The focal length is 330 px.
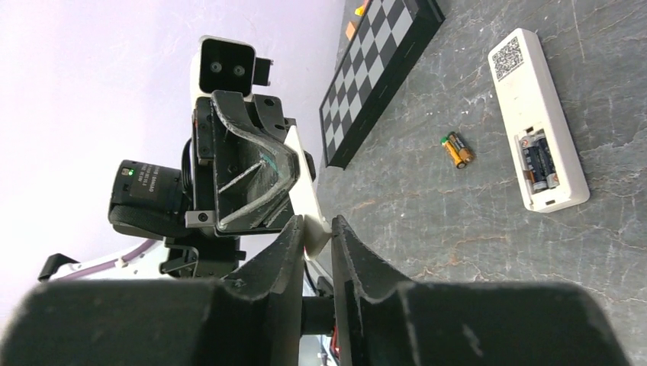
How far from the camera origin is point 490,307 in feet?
0.11

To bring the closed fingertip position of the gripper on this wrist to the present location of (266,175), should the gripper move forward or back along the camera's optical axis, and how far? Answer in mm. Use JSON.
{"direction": "forward", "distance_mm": 27}

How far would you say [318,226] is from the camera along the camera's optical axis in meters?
0.14

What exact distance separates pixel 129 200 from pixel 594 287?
1.110ft

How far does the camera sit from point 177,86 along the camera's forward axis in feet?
2.40

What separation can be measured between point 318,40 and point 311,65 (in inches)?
2.57

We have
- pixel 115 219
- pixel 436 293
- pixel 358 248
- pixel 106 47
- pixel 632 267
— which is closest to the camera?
pixel 436 293

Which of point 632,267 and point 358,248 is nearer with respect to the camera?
point 358,248

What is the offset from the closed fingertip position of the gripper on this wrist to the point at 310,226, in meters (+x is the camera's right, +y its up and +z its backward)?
(-0.003, -0.001, 0.009)

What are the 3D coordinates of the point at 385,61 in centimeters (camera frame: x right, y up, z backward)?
(8.7, 16.7, -44.6)

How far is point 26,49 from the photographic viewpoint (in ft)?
2.10

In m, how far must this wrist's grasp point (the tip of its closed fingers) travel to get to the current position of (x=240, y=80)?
0.17

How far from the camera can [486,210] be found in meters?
0.30

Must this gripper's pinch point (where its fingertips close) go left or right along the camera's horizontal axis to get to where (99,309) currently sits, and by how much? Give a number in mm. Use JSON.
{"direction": "left", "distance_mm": 20}

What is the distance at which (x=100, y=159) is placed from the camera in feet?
2.30

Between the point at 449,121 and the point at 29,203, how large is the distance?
0.81 metres

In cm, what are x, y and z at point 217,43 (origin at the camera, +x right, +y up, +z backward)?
(-7.9, 10.8, -25.1)

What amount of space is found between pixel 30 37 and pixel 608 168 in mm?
911

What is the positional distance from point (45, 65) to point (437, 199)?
0.78 m

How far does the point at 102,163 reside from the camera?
2.306 ft

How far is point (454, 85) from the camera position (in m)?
0.36

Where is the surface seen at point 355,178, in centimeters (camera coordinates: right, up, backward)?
(5.9, 0.9, -57.6)

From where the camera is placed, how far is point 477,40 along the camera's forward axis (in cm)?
33.7

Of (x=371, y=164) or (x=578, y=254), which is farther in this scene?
(x=371, y=164)

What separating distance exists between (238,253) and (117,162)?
1.741 ft

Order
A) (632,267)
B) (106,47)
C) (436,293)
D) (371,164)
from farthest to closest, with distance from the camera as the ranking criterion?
1. (106,47)
2. (371,164)
3. (632,267)
4. (436,293)

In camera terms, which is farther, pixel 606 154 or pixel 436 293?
pixel 606 154
